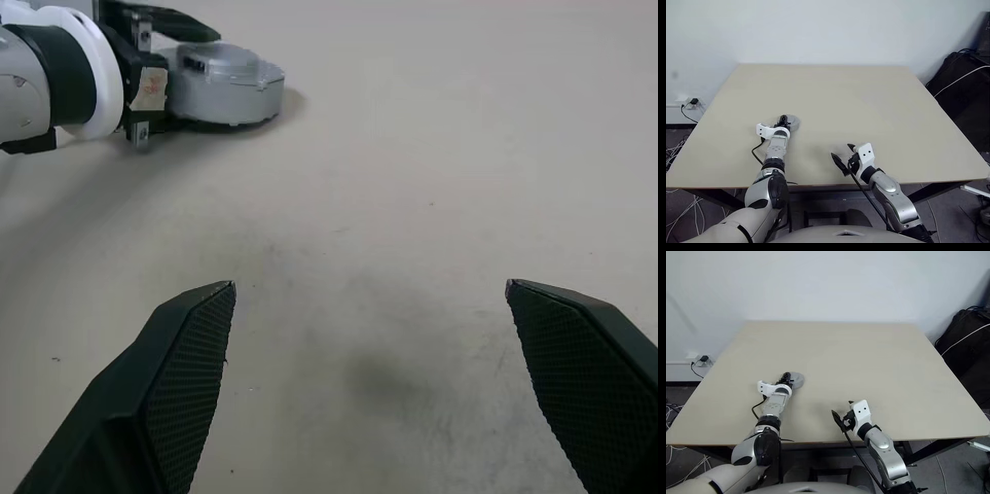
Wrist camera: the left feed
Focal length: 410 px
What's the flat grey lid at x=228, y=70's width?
7.2 cm

